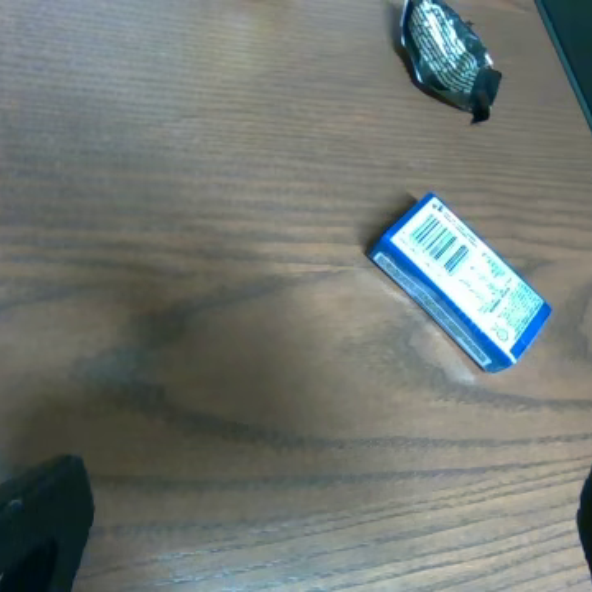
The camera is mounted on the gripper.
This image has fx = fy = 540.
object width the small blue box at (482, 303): 4.0 cm
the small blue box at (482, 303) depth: 22.4 cm
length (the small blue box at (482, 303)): 7.5 cm
